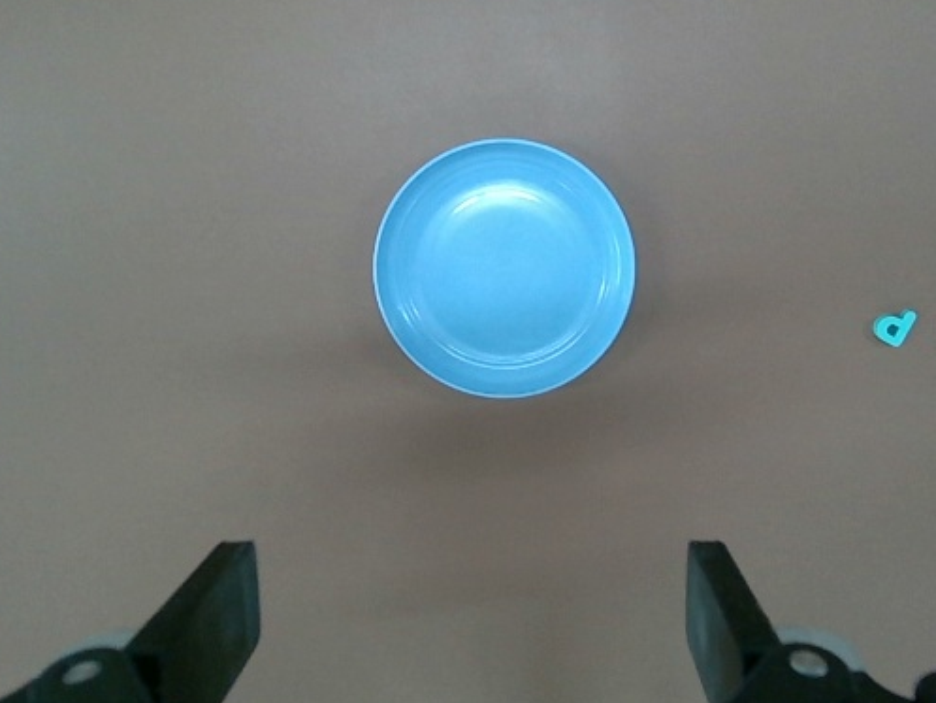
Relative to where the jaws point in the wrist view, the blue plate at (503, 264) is 40 mm up.
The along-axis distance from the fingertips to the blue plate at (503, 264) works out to 408 mm.
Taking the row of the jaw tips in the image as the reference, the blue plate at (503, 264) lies above it.
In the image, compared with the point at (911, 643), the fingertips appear higher.
